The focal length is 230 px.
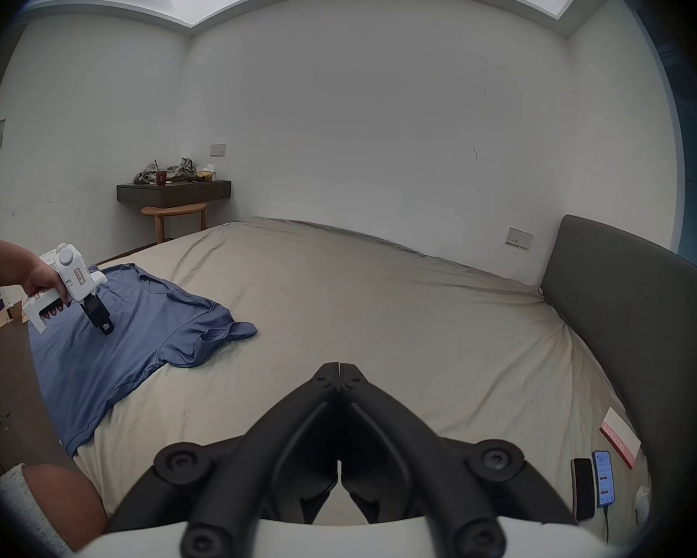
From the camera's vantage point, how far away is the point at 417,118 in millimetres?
1020

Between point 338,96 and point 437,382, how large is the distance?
1.474 m

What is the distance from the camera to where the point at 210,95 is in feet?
4.052

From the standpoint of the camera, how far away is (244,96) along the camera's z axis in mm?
1194

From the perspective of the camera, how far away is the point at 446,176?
110.2 centimetres

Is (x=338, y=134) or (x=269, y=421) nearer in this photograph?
(x=269, y=421)

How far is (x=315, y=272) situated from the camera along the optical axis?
82.0cm

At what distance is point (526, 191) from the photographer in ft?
3.216

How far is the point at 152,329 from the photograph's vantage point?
0.388 m

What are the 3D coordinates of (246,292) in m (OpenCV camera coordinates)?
(-0.298, 0.040, 0.622)

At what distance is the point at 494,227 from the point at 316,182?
1102mm

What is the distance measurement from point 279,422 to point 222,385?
36.5 centimetres

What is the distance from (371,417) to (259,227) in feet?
4.397

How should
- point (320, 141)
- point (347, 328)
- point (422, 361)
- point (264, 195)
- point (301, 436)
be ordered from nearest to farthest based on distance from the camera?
point (301, 436) → point (422, 361) → point (347, 328) → point (320, 141) → point (264, 195)

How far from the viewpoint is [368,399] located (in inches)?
3.13

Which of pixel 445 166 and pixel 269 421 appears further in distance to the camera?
pixel 445 166

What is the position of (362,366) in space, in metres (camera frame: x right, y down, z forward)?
(0.030, 0.181, 0.451)

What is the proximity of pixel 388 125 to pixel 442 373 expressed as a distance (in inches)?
48.57

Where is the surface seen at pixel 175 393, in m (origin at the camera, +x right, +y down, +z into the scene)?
(-0.294, 0.201, 0.285)

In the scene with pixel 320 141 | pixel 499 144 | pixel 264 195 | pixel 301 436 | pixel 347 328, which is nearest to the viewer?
pixel 301 436

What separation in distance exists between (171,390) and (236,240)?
32.85 inches

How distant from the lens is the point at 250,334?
18.34 inches
